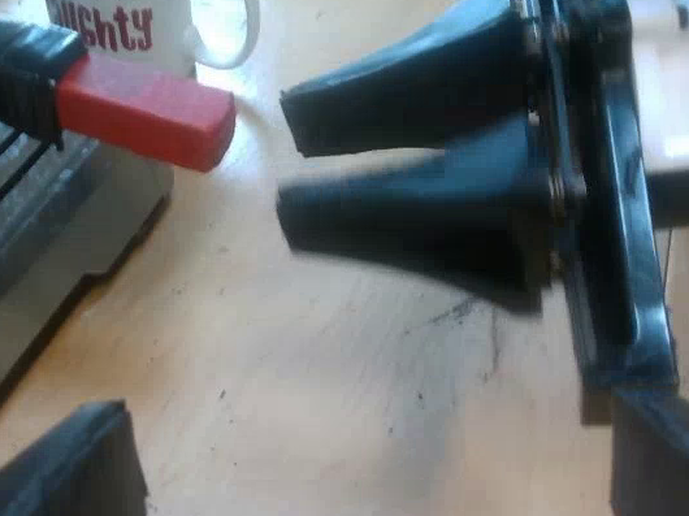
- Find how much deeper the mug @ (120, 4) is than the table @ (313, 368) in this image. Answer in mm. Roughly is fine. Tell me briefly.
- Approximately 74mm.
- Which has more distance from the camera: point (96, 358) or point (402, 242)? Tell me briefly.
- Looks like point (96, 358).
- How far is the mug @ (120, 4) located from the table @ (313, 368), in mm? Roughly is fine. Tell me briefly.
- Looks like 223mm.
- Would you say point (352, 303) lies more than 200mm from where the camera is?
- Yes
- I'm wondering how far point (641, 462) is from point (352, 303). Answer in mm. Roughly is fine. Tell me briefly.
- Approximately 269mm.
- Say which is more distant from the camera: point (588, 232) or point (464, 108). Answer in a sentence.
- Point (464, 108), it's more distant.
